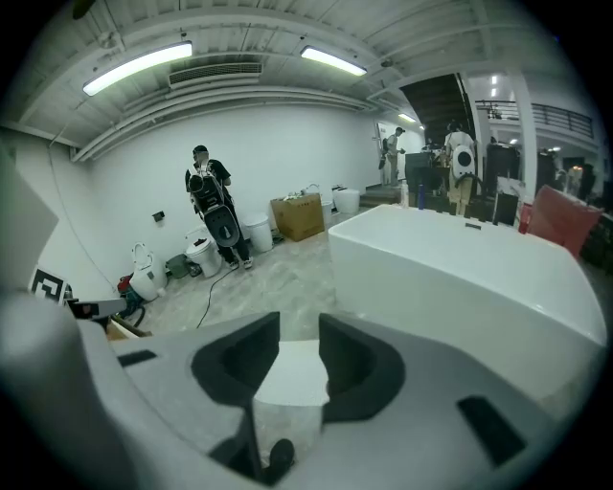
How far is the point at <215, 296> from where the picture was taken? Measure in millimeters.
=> 1368 mm.
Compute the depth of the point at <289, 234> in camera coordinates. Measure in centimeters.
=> 231.0 cm.
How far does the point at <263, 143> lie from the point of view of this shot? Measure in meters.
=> 2.190 m.
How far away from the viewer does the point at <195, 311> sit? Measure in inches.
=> 46.4 in.
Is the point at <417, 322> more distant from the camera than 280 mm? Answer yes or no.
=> Yes.
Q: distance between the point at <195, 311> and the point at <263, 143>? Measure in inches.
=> 105.0 in.
